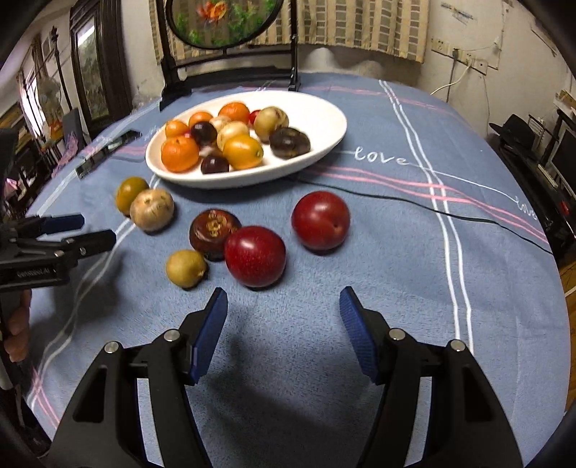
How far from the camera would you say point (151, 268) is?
Approximately 15.6 cm.
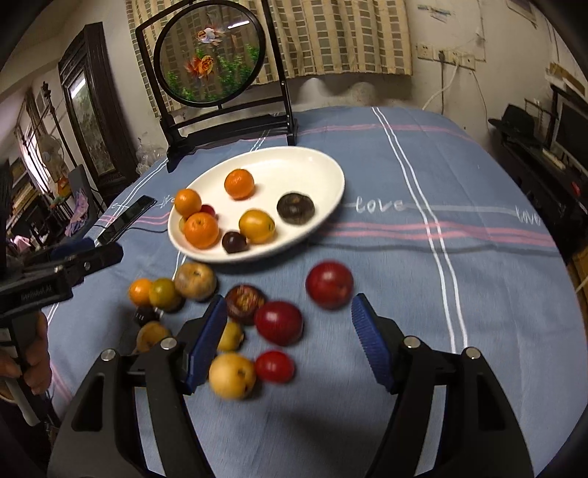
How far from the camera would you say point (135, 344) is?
Approximately 19.0 cm.
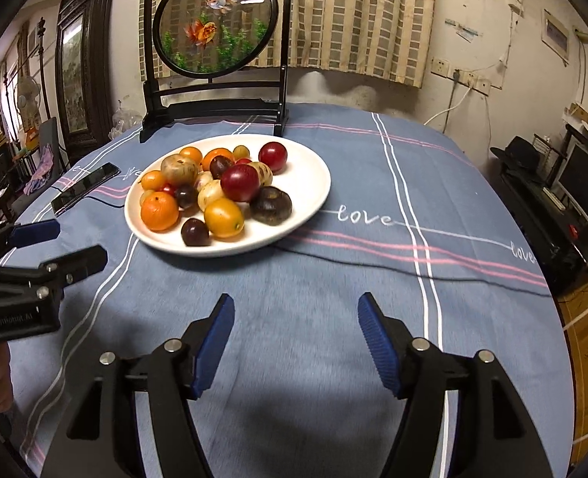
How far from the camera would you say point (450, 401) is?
Approximately 12.0 cm.
